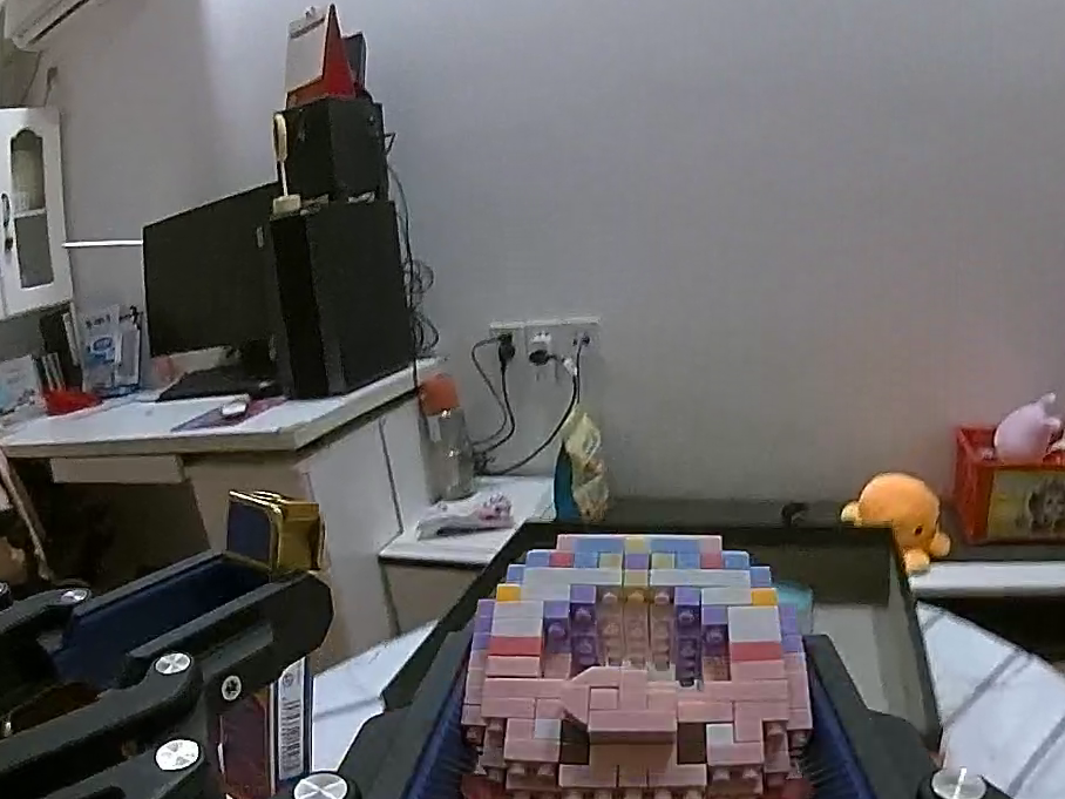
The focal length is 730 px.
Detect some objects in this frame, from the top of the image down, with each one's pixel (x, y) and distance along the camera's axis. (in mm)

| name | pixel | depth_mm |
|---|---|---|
| black speaker | [336, 146] | 1206 |
| black computer monitor | [203, 265] | 1469 |
| black speaker | [340, 320] | 1292 |
| pink plush toy | [1026, 433] | 1184 |
| orange plush toy | [902, 503] | 1159 |
| black storage tray | [856, 580] | 502 |

